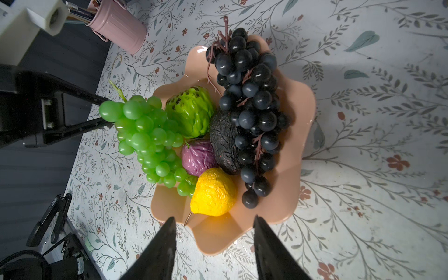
Tell me the along-axis distance from the gripper's tips to the yellow fruit at (213, 199). -> 6.6 centimetres
What do the fingertips have to move, sideways, up/down and forward/back, to reach the bumpy lime-green fruit at (190, 108)? -> left 3.7 centimetres, up 2.7 centimetres and forward 13.9 centimetres
How far would my fingertips travel in a straight line to get to the fruit bowl at (217, 231)? -> 9.9 centimetres
